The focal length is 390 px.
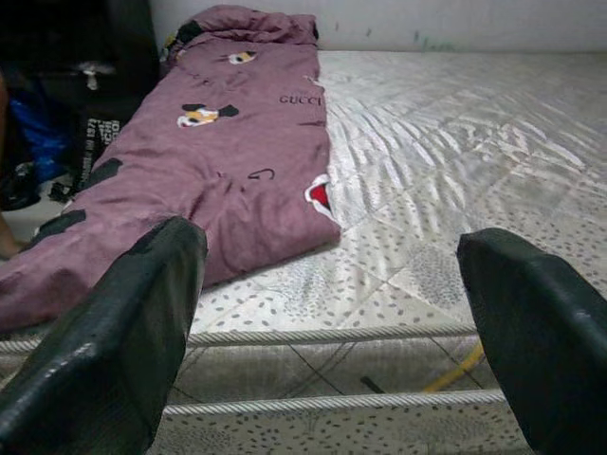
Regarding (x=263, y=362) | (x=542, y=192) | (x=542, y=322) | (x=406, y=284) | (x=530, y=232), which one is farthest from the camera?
(x=542, y=192)

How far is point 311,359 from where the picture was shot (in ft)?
1.25

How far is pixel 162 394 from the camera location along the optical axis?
0.245 ft

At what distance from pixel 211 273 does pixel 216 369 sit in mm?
100

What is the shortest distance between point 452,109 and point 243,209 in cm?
70.6

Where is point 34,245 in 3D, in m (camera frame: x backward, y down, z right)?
(-0.471, 0.026, -0.326)

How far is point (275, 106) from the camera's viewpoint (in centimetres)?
89.0

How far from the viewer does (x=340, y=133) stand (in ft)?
2.65

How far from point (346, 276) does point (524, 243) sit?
1.236 feet

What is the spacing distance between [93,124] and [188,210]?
36.17 inches

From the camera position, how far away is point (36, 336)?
0.38 m

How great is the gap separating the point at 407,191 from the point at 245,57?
840mm

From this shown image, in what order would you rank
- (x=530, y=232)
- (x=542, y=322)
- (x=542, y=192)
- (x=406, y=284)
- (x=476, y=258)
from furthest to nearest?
(x=542, y=192) > (x=530, y=232) > (x=406, y=284) > (x=476, y=258) > (x=542, y=322)

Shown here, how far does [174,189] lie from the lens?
57.9 cm

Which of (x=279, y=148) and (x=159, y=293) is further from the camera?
(x=279, y=148)

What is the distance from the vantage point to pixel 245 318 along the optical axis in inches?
15.89

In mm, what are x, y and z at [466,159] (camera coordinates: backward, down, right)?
(-715, -119, 303)

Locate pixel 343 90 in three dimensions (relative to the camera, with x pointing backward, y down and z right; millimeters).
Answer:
(-1061, -366, 114)

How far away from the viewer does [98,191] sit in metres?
0.57

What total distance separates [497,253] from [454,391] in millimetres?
373

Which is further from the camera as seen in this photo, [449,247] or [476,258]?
[449,247]

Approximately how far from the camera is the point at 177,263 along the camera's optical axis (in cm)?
7.9

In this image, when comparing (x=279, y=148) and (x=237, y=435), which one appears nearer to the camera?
(x=237, y=435)
